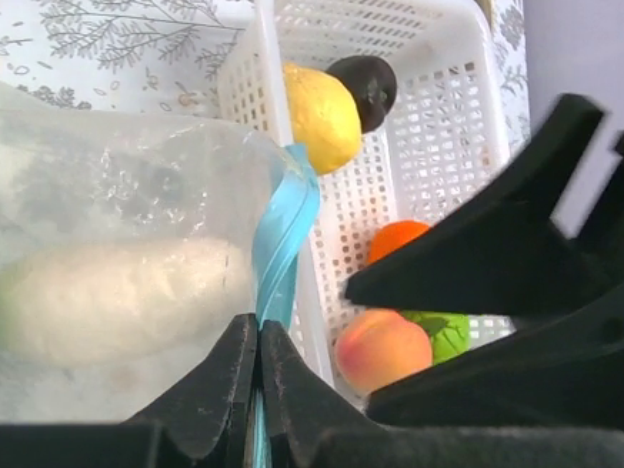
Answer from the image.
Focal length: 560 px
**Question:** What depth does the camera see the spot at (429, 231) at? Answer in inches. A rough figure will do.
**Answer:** roughly 9 inches

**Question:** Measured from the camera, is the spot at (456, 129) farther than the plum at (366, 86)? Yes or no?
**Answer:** yes

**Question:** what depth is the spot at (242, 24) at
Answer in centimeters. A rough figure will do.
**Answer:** roughly 45 centimeters

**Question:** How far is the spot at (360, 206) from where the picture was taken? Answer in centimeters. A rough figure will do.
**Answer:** roughly 52 centimeters

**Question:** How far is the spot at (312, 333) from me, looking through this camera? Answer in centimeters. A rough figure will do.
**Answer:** roughly 33 centimeters

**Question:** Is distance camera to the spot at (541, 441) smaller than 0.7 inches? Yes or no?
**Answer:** no

